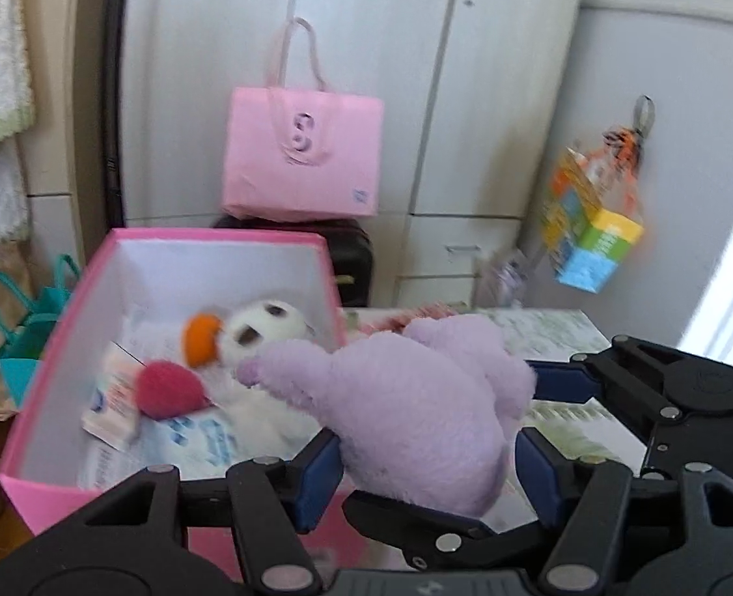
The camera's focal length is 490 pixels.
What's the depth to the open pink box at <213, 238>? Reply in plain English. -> In camera coordinates, the open pink box at <213, 238> has a depth of 17.2 in.
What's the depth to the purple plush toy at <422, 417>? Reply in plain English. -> In camera coordinates, the purple plush toy at <422, 417> has a depth of 5.7 in.
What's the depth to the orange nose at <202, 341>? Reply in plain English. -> In camera coordinates, the orange nose at <202, 341> has a depth of 16.5 in.
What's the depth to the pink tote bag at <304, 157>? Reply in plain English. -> In camera coordinates, the pink tote bag at <304, 157> has a depth of 37.4 in.
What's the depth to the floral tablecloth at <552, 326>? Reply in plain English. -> In camera coordinates, the floral tablecloth at <552, 326> has a depth of 23.2 in.
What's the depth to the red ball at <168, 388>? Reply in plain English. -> In camera coordinates, the red ball at <168, 388> has a depth of 13.9 in.
